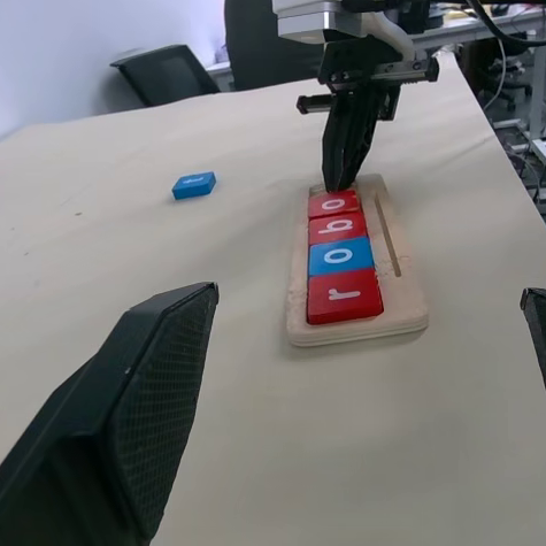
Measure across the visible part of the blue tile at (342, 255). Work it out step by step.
Real size ~ 3.4 cm
Edge pixels: (309, 261), (371, 251)
Size in the image = sqrt((371 - 309)**2 + (261 - 251)**2) = 63 px
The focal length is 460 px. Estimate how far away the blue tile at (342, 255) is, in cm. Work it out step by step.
Distance = focal length * real size / size in the image = 460 * 3.4 / 63 = 24.8 cm
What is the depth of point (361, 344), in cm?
20.4
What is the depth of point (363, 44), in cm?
29.2
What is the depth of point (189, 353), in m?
0.08
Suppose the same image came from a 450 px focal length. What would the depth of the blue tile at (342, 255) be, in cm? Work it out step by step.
Distance = focal length * real size / size in the image = 450 * 3.4 / 63 = 24.3 cm
